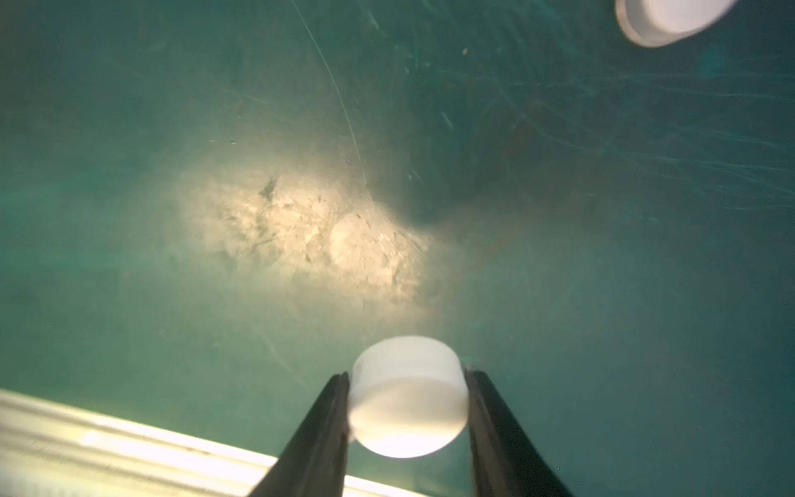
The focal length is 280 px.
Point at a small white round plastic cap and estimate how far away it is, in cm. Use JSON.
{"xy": [410, 394], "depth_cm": 7.7}
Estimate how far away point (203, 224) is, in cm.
15.8
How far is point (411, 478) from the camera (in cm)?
23.4
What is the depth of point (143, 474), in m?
0.237
